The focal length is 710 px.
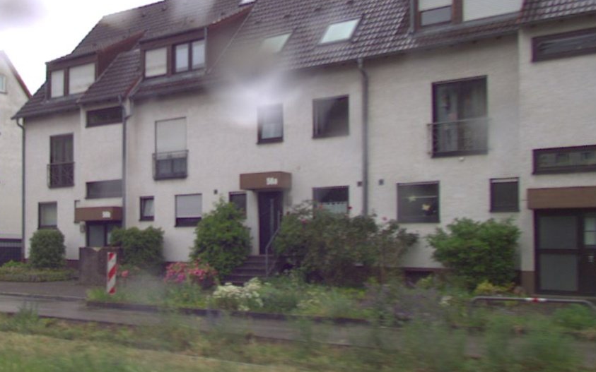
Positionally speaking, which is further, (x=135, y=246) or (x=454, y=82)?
(x=135, y=246)

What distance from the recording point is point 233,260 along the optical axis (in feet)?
73.8

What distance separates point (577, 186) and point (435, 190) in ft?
13.0

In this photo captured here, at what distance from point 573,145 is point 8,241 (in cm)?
2430

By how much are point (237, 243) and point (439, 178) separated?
20.5 feet

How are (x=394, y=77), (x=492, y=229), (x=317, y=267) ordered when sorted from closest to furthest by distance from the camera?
1. (x=492, y=229)
2. (x=317, y=267)
3. (x=394, y=77)

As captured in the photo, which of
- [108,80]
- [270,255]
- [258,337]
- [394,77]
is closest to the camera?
[258,337]

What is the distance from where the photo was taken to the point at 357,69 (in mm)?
22450

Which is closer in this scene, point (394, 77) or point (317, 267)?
point (317, 267)

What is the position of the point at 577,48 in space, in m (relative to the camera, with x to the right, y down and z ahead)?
(7.87, -3.86, 23.07)

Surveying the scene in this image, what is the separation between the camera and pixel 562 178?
1924cm

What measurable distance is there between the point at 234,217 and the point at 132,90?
697cm

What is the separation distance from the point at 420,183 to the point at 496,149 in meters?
2.18

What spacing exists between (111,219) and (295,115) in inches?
306

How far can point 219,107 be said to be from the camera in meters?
24.6

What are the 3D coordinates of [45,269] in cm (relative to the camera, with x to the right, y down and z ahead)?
(-972, 312, 2603)

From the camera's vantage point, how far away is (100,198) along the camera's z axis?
26.4 m

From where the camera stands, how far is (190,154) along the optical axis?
25.0m

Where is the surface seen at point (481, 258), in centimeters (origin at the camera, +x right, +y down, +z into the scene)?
(445, 179, 1898)

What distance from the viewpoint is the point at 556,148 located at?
63.6ft

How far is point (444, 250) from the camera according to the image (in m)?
19.2

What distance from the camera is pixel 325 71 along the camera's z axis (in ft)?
75.2

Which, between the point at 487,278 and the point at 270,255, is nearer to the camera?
the point at 487,278
